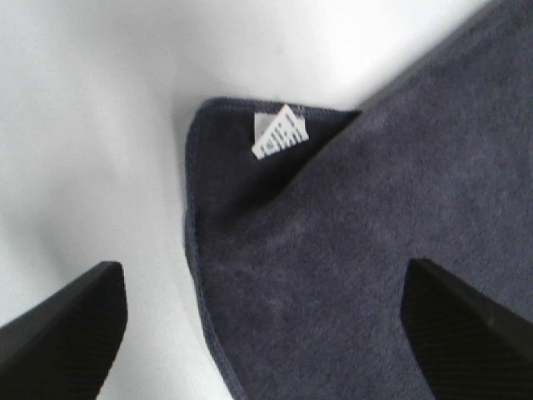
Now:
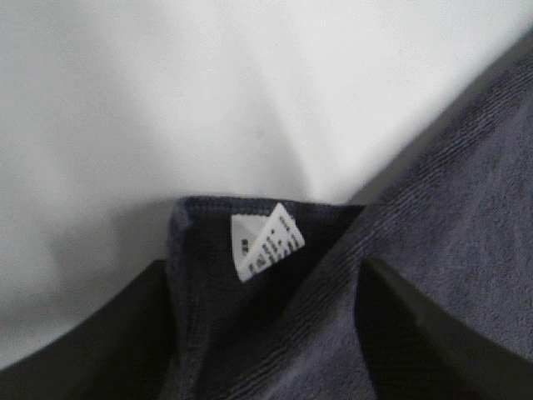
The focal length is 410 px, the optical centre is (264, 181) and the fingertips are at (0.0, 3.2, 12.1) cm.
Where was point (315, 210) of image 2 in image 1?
[322, 113]
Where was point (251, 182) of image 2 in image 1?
[270, 88]
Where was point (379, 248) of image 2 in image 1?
[370, 140]
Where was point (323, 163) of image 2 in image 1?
[331, 77]
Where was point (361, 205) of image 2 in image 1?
[360, 110]
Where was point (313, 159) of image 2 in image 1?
[322, 73]
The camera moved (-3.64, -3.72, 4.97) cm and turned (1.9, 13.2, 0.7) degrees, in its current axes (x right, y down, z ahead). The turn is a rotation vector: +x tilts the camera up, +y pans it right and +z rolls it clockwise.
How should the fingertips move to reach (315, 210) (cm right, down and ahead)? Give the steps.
In image 1: (322, 113)
Lens distortion: small
Without the rotation = (322, 113) rotated by (-1.9, -13.2, -0.7) degrees = (226, 127)
Disparity in x = 226 − 315 = -89 px
Pixels from centre = 226 − 264 = -38 px
Depth = (focal length × move right − pixels from centre × move ahead) ÷ disparity = (410 × (-3.64) − (-38) × 4.97) ÷ (-89) = (-1492.4 − (-188.86)) ÷ (-89) = -1303.54 ÷ (-89) = 14.6 cm
Right of the camera = (x − centre x) × depth ÷ focal length = (315 − 264) × 14.6 ÷ 410 = 1.8 cm
Down from the camera = (y − centre y) × depth ÷ focal length = (210 − 181) × 14.6 ÷ 410 = 1.0 cm
Offset = (right, down, depth) − fingertips = (1.8, 1.0, 14.6) − (0.0, 3.2, 12.1) = (1.8, -2.2, 2.5) cm
Between the fingers? no
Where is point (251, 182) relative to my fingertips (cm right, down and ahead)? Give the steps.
In image 1: (270, 88)
Lens distortion: small
Without the rotation = (270, 88) rotated by (-1.9, -13.2, -0.7) degrees = (173, 101)
Disparity in y = 101 − 182 = -81 px
Pixels from centre = 101 − 181 = -80 px
Depth = (focal length × move down − pixels from centre × move ahead) ÷ disparity = (410 × (-3.72) − (-80) × 4.97) ÷ (-81) = (-1525.2 − (-397.6)) ÷ (-81) = -1127.6 ÷ (-81) = 13.9 cm
Right of the camera = (x − centre x) × depth ÷ focal length = (251 − 264) × 13.9 ÷ 410 = -0.4 cm
Down from the camera = (y − centre y) × depth ÷ focal length = (182 − 181) × 13.9 ÷ 410 = 0.0 cm
Offset = (right, down, depth) − fingertips = (-0.4, 0.0, 13.9) − (0.0, 3.2, 12.1) = (-0.4, -3.2, 1.8) cm
Between the fingers? no
